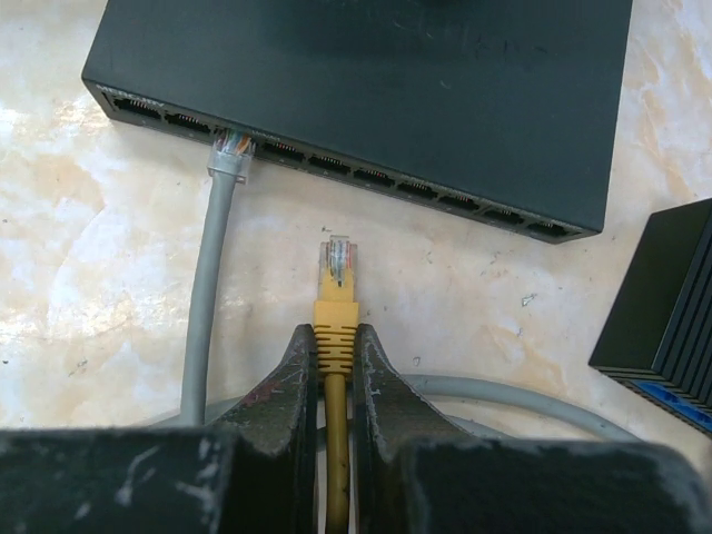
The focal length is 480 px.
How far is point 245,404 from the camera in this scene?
8.7cm

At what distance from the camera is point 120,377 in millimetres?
139

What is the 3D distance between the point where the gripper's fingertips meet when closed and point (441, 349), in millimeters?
36

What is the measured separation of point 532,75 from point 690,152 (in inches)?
3.55

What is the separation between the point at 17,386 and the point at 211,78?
4.03 inches

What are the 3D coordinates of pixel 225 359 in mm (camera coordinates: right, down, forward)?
(-40, 28, 146)

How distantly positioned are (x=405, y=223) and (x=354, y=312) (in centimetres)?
4.1

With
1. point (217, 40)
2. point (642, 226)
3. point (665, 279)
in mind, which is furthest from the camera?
point (642, 226)

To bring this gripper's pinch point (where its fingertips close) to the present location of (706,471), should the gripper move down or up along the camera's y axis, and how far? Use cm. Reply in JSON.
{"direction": "down", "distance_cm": 5.3}

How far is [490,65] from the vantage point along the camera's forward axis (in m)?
0.151

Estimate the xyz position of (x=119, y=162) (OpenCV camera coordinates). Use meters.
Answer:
(-0.073, -0.032, 0.148)

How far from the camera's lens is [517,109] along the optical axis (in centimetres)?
15.1

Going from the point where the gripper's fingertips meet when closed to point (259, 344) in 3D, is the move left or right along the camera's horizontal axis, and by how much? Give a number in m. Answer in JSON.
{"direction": "left", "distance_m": 0.025}

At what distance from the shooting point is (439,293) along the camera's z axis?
163 millimetres

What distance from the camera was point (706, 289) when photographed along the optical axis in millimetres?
153

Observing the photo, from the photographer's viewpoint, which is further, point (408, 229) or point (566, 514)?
point (408, 229)

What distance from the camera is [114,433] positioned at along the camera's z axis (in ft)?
0.110

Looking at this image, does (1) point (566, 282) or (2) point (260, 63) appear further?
(1) point (566, 282)

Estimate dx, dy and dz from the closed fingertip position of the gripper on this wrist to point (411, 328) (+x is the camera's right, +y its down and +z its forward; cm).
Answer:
(2.3, -0.1, 1.1)

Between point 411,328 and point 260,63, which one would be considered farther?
point 411,328

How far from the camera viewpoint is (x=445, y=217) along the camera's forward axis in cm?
16.8

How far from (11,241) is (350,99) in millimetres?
107

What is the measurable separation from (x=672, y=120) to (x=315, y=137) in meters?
0.153

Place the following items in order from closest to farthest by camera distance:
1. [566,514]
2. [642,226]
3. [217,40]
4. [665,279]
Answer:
1. [566,514]
2. [217,40]
3. [665,279]
4. [642,226]

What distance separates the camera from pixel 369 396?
9.1 cm

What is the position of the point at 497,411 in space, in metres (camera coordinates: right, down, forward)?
(0.048, 0.049, 0.162)

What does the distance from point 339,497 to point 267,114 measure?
0.335 feet
